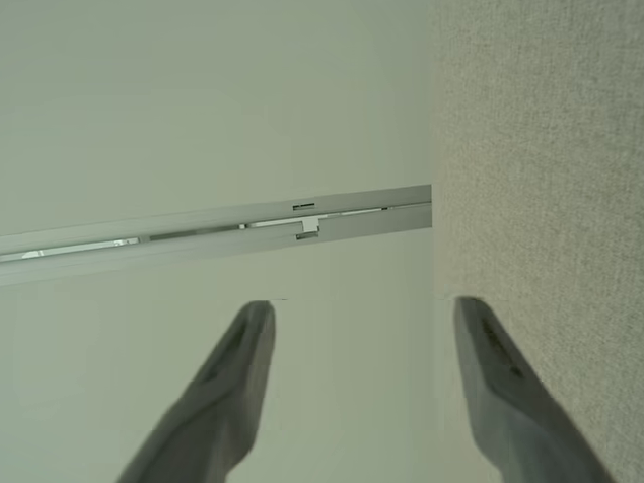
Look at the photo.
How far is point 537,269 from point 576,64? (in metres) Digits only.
0.078
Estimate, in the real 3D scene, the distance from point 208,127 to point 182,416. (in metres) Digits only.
0.558
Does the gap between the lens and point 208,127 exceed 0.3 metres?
yes
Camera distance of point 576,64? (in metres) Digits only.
0.159
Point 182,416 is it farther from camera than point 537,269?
no
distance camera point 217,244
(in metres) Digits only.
0.671
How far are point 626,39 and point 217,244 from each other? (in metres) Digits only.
0.581
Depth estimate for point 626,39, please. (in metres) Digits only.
0.136
